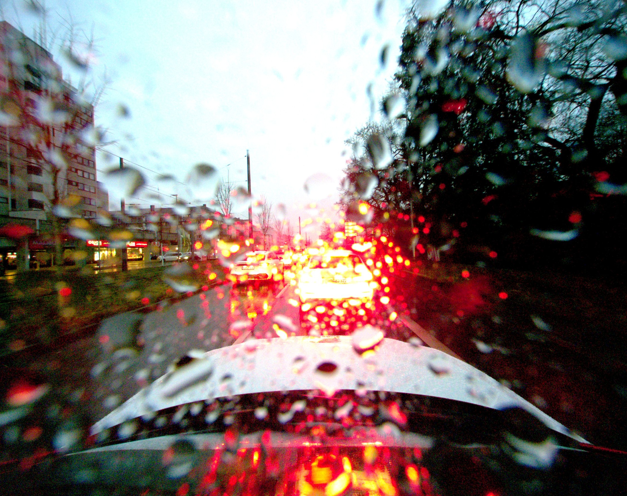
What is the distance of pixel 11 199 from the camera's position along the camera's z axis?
124ft

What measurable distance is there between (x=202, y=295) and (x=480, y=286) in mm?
8697

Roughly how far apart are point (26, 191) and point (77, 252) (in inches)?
552

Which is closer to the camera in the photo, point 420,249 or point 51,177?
point 51,177

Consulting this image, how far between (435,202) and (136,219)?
37.7 m

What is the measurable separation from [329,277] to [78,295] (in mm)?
8764

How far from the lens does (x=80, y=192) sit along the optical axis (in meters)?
48.9

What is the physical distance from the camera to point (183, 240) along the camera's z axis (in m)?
63.4

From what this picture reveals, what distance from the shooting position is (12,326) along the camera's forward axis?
15.3 ft

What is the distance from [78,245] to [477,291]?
171ft

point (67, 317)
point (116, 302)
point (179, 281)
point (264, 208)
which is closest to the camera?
point (67, 317)

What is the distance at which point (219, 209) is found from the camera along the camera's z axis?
48.3 ft

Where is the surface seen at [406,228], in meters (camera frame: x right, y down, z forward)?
(5.91, -1.16, 15.71)

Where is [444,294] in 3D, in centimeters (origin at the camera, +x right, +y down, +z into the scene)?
(381, 141, 706)

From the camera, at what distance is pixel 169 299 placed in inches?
272

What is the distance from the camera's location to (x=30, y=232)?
96.8ft

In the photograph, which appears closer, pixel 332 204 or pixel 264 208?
pixel 264 208

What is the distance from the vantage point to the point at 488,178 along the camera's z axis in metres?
7.75

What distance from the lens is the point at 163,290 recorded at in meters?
8.23

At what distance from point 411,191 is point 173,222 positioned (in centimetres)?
3158

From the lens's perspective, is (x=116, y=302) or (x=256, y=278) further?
(x=256, y=278)

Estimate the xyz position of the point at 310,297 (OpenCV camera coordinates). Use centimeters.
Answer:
(-16, 111, 523)

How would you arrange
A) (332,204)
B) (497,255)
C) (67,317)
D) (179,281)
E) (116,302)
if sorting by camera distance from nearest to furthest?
1. (67,317)
2. (116,302)
3. (497,255)
4. (179,281)
5. (332,204)
